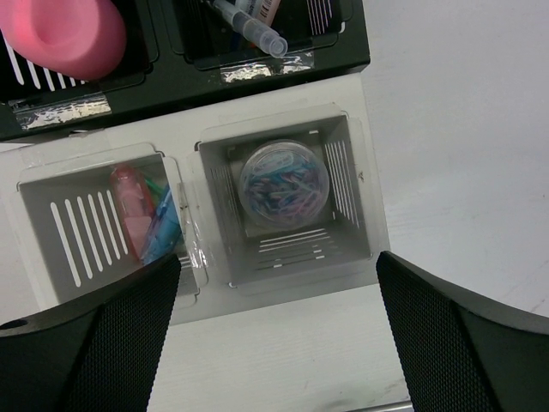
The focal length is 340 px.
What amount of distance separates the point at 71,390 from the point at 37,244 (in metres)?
0.127

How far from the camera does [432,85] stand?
0.284 metres

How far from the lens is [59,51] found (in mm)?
136

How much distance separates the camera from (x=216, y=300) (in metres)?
0.177

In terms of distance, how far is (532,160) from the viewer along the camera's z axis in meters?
0.298

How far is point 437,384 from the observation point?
0.093 m

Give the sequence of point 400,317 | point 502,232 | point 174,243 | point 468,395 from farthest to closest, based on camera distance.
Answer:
point 502,232 → point 174,243 → point 400,317 → point 468,395

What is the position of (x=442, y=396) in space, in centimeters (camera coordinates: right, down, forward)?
(4.4, 5.0, 9.1)

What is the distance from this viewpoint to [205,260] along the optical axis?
0.172 m

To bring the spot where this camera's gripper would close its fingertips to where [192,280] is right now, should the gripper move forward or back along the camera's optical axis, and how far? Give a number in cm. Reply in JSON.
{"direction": "forward", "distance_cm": 3.4}

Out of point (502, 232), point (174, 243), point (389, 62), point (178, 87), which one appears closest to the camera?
point (178, 87)

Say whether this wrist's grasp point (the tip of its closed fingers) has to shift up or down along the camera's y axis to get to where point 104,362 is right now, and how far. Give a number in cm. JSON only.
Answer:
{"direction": "down", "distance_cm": 2.1}

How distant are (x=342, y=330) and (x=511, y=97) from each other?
0.257 metres

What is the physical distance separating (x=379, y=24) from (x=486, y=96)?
0.365 ft

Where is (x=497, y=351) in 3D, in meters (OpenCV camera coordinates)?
(0.043, 0.028, 0.067)

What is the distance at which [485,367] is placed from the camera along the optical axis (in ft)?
0.233

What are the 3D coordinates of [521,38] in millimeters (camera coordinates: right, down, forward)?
(201, -145, 279)

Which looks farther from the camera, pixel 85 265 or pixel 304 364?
pixel 304 364

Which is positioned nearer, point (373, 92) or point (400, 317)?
point (400, 317)

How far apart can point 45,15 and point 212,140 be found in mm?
78

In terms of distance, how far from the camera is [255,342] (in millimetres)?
323

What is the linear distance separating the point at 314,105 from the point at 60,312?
13.0cm

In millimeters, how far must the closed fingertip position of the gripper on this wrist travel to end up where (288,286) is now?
34

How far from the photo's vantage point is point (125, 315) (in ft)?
0.320

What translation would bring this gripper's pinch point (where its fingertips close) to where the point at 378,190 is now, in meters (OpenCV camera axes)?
(0.050, -0.028, 0.019)

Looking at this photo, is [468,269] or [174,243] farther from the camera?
[468,269]

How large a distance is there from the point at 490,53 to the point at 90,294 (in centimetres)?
33.4
